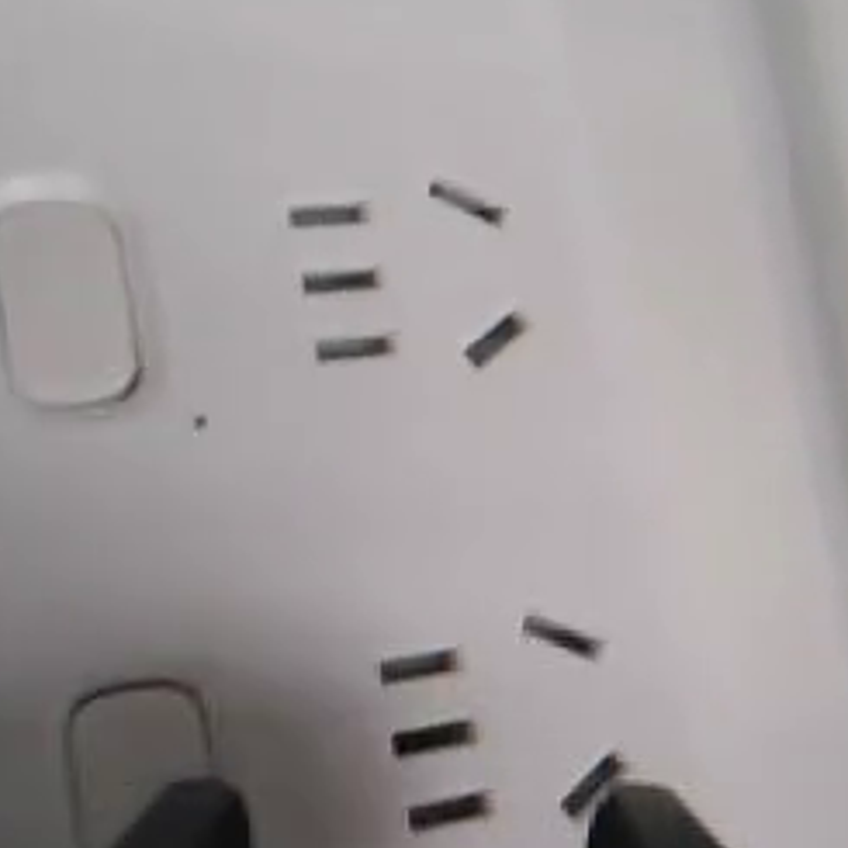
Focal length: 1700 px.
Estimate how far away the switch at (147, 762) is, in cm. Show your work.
Actual size ≈ 1.2 cm
Opposite edges: (67, 780), (212, 748)
Size in the image = sqrt((212 - 67)^2 + (780 - 748)^2) = 148 px
Depth = focal length * actual size / size in the image = 1700 * 1.2 / 148 = 13.8 cm
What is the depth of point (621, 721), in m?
0.156
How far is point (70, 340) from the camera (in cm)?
14.5
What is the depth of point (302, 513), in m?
0.149
